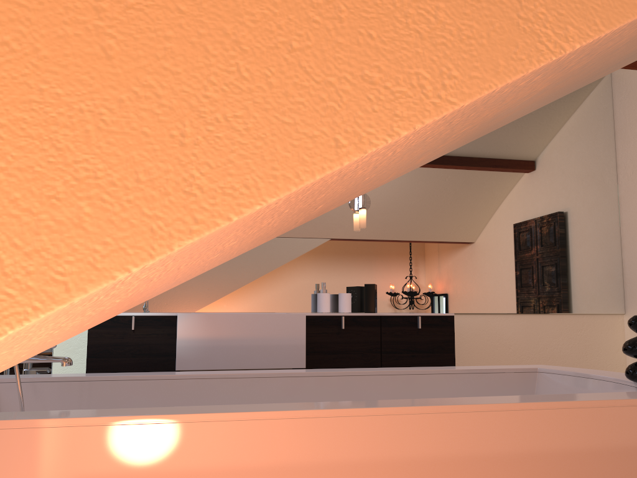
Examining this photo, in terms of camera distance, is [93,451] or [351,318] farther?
[351,318]

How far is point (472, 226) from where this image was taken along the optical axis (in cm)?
344

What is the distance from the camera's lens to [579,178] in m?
3.63

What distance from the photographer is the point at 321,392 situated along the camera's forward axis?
6.28 ft

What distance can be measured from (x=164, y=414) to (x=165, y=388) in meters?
0.70

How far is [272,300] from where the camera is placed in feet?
10.3

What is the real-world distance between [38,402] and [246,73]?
68.6 inches

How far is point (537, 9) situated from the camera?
0.37 meters

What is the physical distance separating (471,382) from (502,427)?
742 mm

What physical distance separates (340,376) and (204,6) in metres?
1.70

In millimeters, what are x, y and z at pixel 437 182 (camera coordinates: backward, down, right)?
(-3432, -492, 738)

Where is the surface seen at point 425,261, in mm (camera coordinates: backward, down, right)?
(-3355, 0, 653)

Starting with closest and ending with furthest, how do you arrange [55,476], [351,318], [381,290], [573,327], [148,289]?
[148,289], [55,476], [351,318], [381,290], [573,327]

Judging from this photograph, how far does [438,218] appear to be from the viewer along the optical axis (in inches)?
134

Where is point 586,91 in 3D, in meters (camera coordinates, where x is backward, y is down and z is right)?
(-3.74, -1.15, 1.81)

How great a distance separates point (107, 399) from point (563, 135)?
3236 millimetres

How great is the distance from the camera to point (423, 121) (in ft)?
1.14

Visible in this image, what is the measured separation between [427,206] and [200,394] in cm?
204

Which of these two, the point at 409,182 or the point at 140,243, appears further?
the point at 409,182

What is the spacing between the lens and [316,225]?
325 cm

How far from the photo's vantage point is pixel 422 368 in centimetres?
203

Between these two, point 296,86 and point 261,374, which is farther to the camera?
point 261,374

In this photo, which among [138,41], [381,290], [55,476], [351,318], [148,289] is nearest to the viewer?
[138,41]
